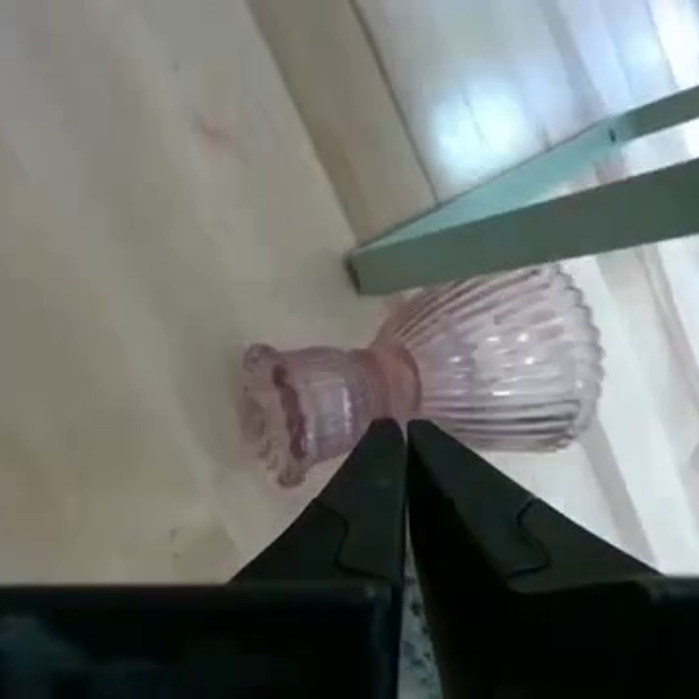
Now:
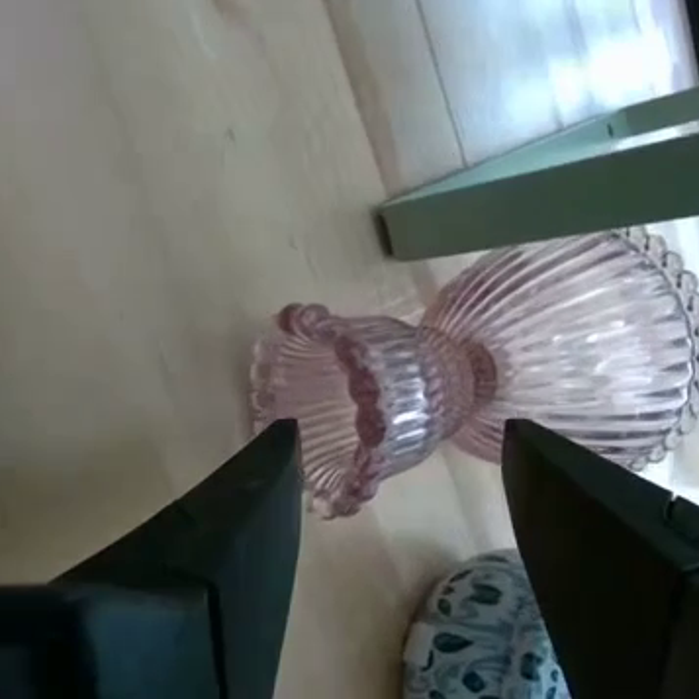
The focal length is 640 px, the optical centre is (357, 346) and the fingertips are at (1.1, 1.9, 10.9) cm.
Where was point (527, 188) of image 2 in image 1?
[460, 239]
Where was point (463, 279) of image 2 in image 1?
[401, 312]
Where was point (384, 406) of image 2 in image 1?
[308, 414]
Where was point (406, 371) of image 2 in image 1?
[330, 388]
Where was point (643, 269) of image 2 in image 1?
[545, 297]
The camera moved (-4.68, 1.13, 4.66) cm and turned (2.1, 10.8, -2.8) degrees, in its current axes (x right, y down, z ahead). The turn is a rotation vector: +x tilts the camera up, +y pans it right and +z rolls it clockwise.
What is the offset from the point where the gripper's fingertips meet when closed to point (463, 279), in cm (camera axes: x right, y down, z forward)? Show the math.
Match in image 1: (401, 312)
Lens distortion: small
With the camera's turn undone = (401, 312) rotated by (-2.1, -10.8, 2.8) degrees = (281, 335)
Parallax in x = 281 − 463 = -182 px
Pixels from centre = 281 − 357 = -76 px
Depth = (focal length × move right − pixels from centre × move ahead) ÷ parallax = (640 × (-4.68) − (-76) × 4.66) ÷ (-182) = (-2995.2 − (-354.16)) ÷ (-182) = -2641.04 ÷ (-182) = 14.5 cm
Right of the camera = (x − centre x) × depth ÷ focal length = (463 − 357) × 14.5 ÷ 640 = 2.4 cm
Down from the camera = (y − centre y) × depth ÷ focal length = (279 − 346) × 14.5 ÷ 640 = -1.5 cm
From the fingertips = (right, down, depth) − fingertips = (2.4, -1.5, 14.5) − (1.1, 1.9, 10.9) = (1.3, -3.4, 3.6) cm
Between the fingers? no
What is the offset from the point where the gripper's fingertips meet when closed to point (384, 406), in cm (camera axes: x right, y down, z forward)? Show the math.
Match in image 1: (308, 414)
Lens distortion: small
With the camera's turn undone = (308, 414) rotated by (-2.1, -10.8, 2.8) degrees = (179, 435)
Parallax in x = 179 − 384 = -205 px
Pixels from centre = 179 − 357 = -178 px
Depth = (focal length × move right − pixels from centre × move ahead) ÷ parallax = (640 × (-4.68) − (-178) × 4.66) ÷ (-205) = (-2995.2 − (-829.48)) ÷ (-205) = -2165.72 ÷ (-205) = 10.6 cm
Right of the camera = (x − centre x) × depth ÷ focal length = (384 − 357) × 10.6 ÷ 640 = 0.4 cm
Down from the camera = (y − centre y) × depth ÷ focal length = (406 − 346) × 10.6 ÷ 640 = 1.0 cm
From the fingertips = (right, down, depth) − fingertips = (0.4, 1.0, 10.6) − (1.1, 1.9, 10.9) = (-0.7, -0.9, -0.3) cm
Between the fingers? yes
